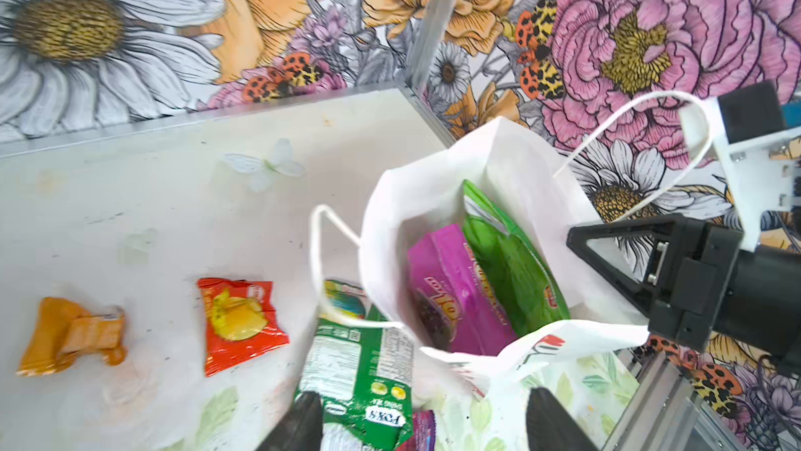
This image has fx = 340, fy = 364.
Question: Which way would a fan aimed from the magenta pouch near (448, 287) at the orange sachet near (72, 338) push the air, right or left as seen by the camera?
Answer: left

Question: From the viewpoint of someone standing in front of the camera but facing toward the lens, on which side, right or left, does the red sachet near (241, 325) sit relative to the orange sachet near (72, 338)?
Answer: left

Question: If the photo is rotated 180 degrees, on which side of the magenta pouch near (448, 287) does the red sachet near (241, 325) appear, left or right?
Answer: right

